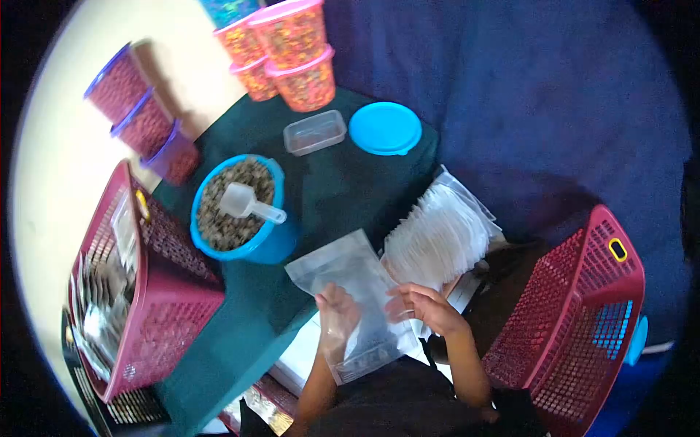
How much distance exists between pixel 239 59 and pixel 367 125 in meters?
0.52

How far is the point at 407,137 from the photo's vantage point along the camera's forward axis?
586 mm

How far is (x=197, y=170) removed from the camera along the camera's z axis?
60.1 cm

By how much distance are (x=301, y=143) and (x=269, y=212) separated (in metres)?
0.35

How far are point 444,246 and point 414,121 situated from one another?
0.36 meters

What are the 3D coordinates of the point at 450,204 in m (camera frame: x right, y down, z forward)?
(0.262, -0.019, 0.585)

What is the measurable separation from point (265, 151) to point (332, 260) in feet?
1.57

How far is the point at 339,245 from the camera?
1.164 ft

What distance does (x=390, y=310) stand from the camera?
1.013 ft

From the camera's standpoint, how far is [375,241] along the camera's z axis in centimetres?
60.2

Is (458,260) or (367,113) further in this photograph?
(367,113)

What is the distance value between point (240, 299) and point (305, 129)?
51.3 centimetres

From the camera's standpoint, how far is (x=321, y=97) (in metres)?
0.64

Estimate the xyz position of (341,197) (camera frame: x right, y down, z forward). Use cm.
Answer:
(-3.6, -3.6, 57.1)

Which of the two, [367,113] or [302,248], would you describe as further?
[367,113]

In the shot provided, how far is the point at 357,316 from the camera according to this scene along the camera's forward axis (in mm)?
307

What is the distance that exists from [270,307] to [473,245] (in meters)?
0.54

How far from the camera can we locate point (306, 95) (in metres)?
0.61

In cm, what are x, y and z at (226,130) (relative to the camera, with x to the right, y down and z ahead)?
(-50.1, -31.4, 72.3)

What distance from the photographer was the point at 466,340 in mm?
265
